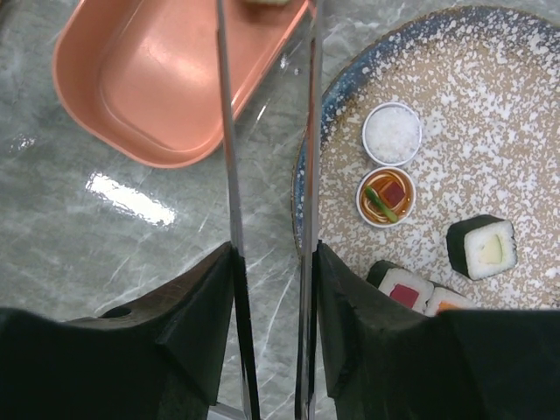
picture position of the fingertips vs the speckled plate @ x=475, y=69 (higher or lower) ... lower
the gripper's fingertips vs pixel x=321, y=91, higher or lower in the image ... lower
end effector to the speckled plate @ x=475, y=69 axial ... 16.1 cm
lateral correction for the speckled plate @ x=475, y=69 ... right
